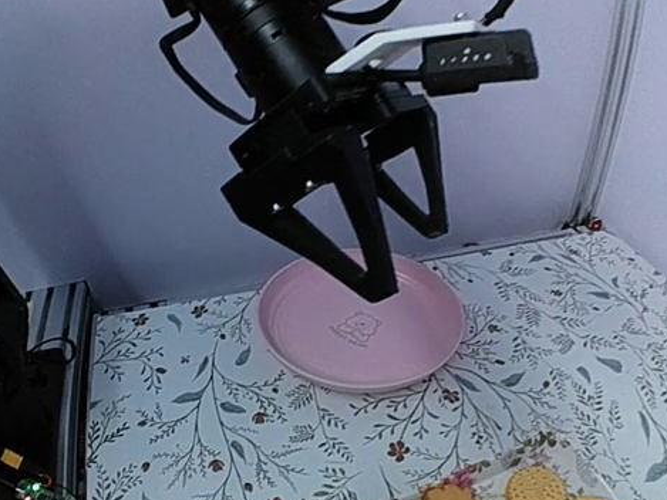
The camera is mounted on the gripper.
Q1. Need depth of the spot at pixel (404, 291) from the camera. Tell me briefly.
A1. About 50.6 cm from the camera.

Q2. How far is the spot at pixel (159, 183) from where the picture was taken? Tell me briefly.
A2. It's about 49.9 cm away.

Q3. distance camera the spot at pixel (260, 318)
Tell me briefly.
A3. Approximately 44.6 cm.

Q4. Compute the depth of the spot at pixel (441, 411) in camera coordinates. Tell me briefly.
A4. That's 38.9 cm.

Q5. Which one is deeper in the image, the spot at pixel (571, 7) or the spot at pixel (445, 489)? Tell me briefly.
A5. It would be the spot at pixel (571, 7).

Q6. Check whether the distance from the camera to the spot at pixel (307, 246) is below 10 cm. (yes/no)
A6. No.

